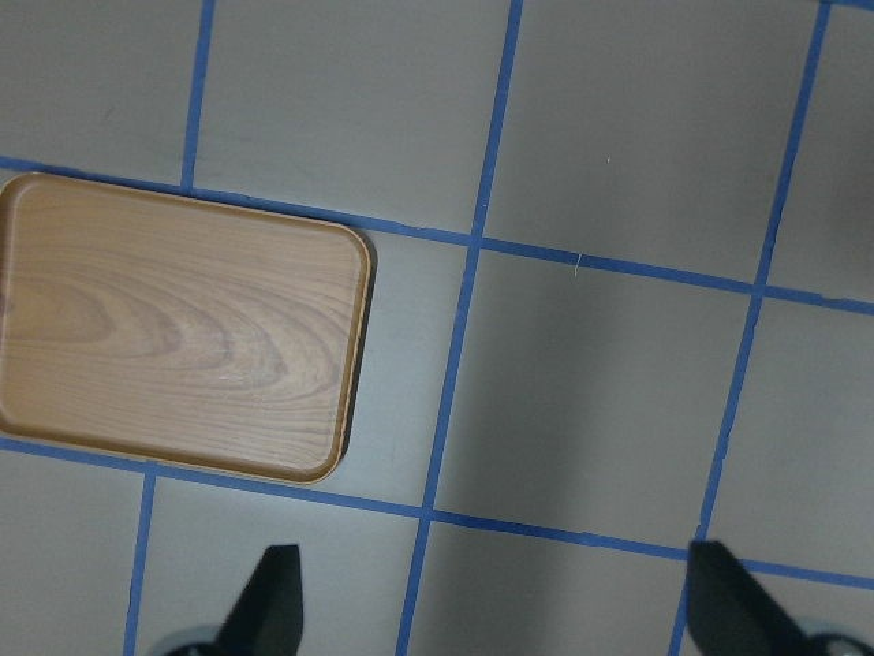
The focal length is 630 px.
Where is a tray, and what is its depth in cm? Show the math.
Pixel: (183, 331)
Endpoints: (150, 457), (192, 199)
Size in the image = √((192 − 150)² + (457 − 199)²) = 261 px
Real size ≈ 22.3 cm
Distance from the camera = focal length × real size ÷ size in the image = 630 × 22.3 ÷ 261 = 53.8 cm
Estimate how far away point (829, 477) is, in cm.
55.0
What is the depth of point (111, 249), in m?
0.524
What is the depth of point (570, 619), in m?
0.564
